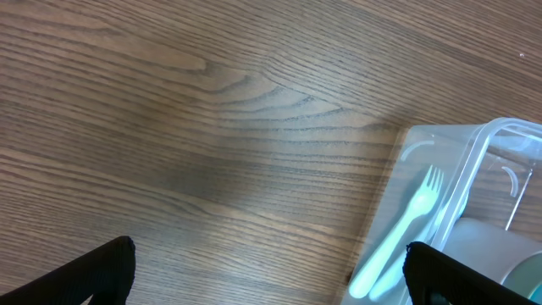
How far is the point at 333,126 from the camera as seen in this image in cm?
26.5

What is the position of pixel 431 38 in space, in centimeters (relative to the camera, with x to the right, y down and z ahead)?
(15.4, -11.2, 26.4)

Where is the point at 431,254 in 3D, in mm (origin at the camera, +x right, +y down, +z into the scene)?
(48, 30, 82)

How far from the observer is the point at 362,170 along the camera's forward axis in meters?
0.277

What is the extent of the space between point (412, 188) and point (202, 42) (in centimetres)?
25.1

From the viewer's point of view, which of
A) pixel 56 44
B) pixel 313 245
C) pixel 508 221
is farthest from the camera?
pixel 508 221

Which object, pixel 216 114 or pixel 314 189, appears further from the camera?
pixel 314 189

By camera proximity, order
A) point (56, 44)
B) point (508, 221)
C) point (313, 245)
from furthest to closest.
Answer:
point (508, 221) > point (313, 245) > point (56, 44)

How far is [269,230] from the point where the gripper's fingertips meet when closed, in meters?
0.184

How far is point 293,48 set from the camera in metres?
0.248

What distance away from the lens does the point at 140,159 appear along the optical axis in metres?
0.247

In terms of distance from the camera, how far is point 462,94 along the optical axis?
0.278 m

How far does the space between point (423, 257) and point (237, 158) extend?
0.193 metres

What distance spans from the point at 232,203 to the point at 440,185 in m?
0.220

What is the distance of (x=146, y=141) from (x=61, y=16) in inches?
4.65

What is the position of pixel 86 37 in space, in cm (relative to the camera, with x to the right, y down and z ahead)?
(-15.3, -9.6, 22.5)

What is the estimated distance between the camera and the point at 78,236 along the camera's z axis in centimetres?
25.1

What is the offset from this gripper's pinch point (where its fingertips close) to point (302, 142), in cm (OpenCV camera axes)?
(3.0, -4.4, 16.9)

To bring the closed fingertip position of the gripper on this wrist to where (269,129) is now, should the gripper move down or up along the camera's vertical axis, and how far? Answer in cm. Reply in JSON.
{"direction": "up", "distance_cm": 5.7}

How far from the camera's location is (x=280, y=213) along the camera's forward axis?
0.896 feet

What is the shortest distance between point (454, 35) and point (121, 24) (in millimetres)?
306

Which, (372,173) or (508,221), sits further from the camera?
(508,221)

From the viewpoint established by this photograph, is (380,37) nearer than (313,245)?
Yes

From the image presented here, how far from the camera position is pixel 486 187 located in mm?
299

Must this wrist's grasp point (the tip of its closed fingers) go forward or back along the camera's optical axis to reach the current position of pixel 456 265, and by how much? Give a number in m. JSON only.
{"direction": "back", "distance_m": 0.022}

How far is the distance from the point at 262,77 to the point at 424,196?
0.203m

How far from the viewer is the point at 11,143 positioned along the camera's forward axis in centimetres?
23.0
